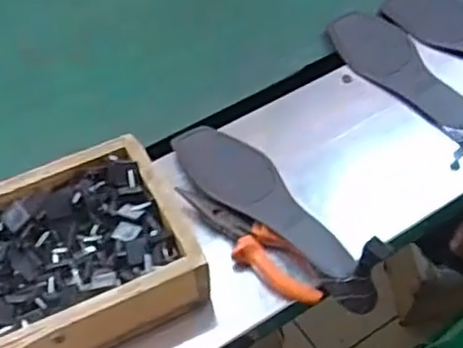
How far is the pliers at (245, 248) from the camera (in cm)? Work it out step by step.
Edge pixels: (177, 193), (324, 293)
Physical span across the line of sight: about 15.4 cm
Span in pixels = sqrt((324 - 177)^2 + (293 - 193)^2) = 178 px
Focal length: about 630 px
Distance from the camera = focal length * physical span / span in pixels = 630 * 15.4 / 178 = 54.5 cm
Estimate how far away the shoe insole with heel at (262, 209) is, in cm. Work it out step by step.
Edge pixels: (191, 129), (356, 313)
Physical span across the line of sight: about 21.7 cm
Span in pixels = sqrt((356 - 191)^2 + (313 - 129)^2) = 247 px
Distance from the camera = focal length * physical span / span in pixels = 630 * 21.7 / 247 = 55.3 cm
